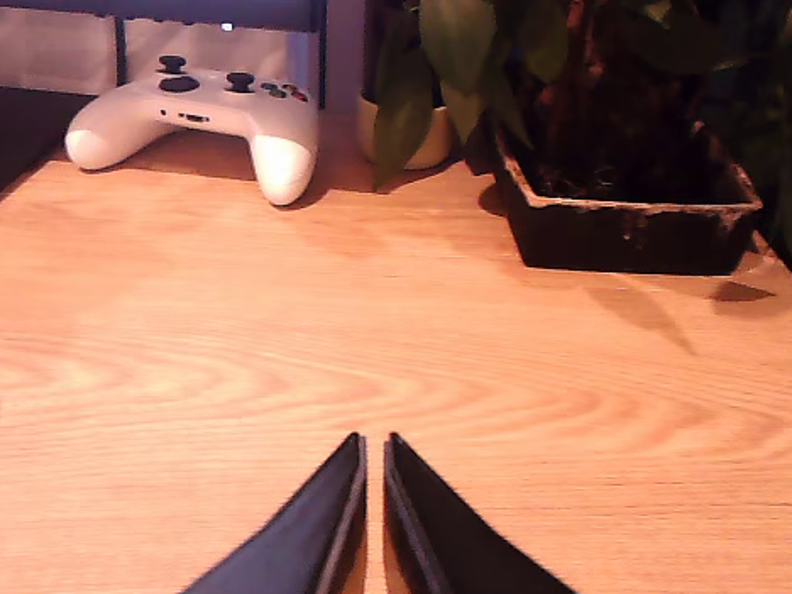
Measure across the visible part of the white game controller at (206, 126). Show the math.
Real span ≈ 14.8 cm
Edge pixels: (89, 104), (317, 147)
Apparent span = √((317 - 89)² + (147 - 104)²) = 232 px
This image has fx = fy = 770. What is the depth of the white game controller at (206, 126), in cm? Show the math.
Distance = focal length × real span / apparent span = 770 × 14.8 / 232 = 49.1 cm
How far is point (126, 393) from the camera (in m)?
0.316
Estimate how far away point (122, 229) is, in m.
0.425
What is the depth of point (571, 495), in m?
0.281
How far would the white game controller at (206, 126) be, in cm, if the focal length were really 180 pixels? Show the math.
Distance = focal length × real span / apparent span = 180 × 14.8 / 232 = 11.5 cm
